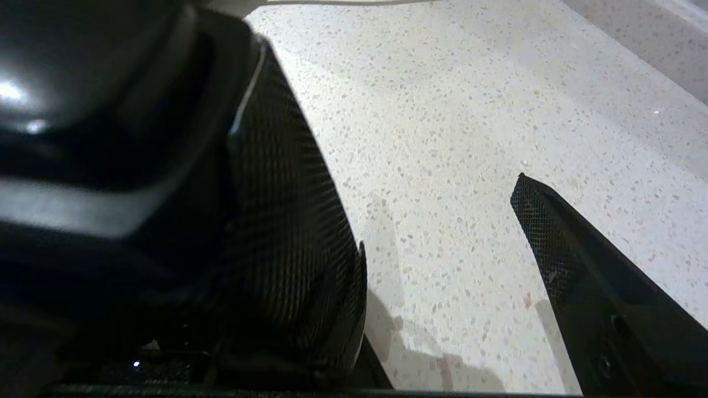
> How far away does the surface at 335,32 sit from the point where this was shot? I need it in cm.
approximately 31.7 centimeters
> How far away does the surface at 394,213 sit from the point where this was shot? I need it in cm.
approximately 23.7 centimeters
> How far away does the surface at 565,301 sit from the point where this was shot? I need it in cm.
approximately 8.6 centimeters
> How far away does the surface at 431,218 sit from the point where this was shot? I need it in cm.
approximately 23.7 centimeters
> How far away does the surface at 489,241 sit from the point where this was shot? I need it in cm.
approximately 22.9 centimeters
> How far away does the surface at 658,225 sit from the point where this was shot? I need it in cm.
approximately 23.5 centimeters
